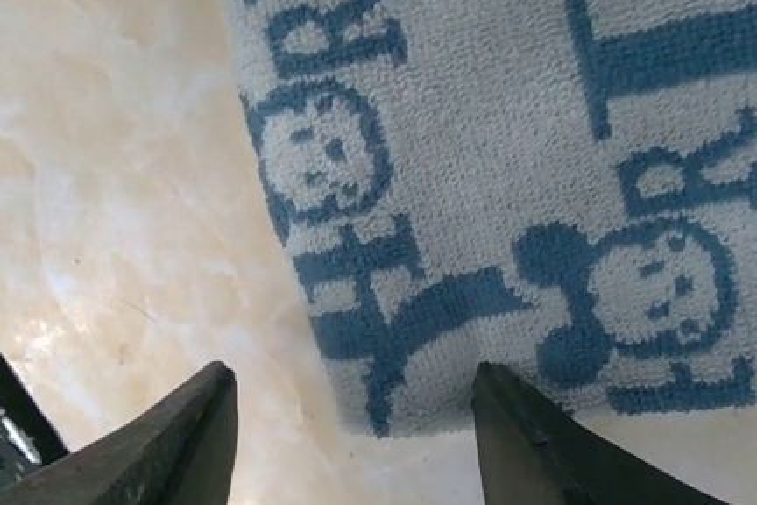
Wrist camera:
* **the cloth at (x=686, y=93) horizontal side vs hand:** right
